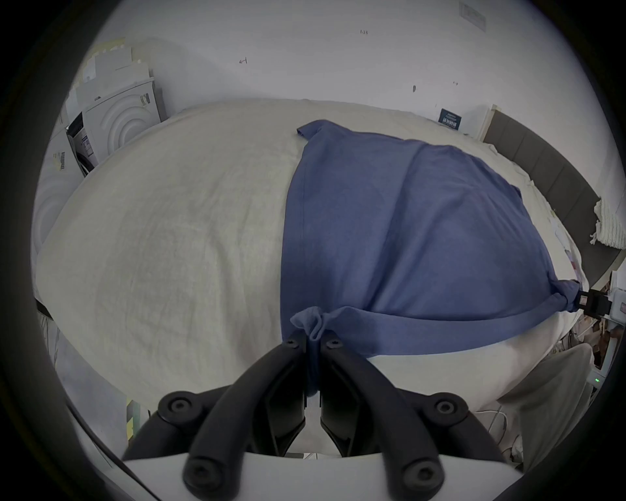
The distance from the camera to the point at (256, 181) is 0.23 metres.
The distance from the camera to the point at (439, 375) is 0.11 metres.
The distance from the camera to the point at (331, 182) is 0.22 metres.
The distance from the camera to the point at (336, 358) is 0.07 metres.
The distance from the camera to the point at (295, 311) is 0.13 metres.
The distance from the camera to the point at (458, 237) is 0.19 metres.
